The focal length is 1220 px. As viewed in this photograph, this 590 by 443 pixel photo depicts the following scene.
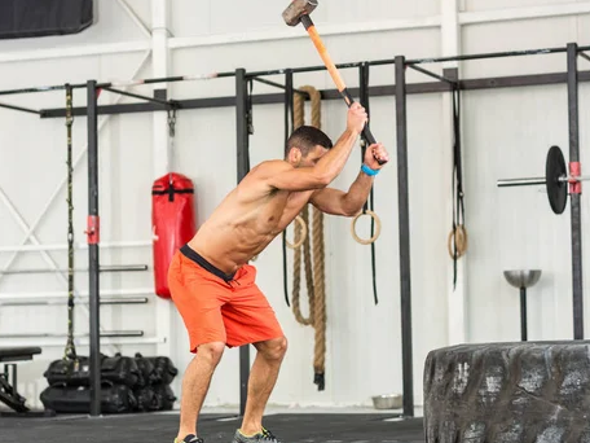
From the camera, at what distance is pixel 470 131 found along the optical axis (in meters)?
8.69

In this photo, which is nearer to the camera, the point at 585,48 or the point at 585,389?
the point at 585,389

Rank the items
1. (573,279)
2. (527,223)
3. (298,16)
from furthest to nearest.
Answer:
(527,223) > (573,279) > (298,16)

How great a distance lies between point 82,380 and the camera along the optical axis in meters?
8.71

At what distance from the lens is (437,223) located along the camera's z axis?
28.7 feet

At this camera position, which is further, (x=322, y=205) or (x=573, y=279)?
(x=573, y=279)

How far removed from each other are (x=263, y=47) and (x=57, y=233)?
221cm

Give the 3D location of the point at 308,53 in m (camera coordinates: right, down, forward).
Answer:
(0.10, -1.25, 9.15)

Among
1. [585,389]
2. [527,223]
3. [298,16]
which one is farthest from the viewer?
[527,223]

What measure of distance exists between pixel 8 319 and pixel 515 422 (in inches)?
265

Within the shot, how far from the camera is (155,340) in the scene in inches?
367

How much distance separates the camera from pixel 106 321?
31.4ft

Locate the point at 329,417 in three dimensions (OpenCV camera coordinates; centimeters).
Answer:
(21, 123, 767)

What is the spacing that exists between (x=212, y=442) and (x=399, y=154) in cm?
238

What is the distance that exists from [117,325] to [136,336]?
210 millimetres

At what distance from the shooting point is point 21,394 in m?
9.80

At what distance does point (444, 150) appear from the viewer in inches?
343

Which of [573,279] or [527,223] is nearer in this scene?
[573,279]

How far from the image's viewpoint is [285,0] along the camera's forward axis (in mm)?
9233

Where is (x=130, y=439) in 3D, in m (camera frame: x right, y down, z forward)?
(-0.83, 1.10, 6.18)

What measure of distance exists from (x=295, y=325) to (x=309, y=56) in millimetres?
2010

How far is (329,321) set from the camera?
897cm

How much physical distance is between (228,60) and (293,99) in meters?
1.15
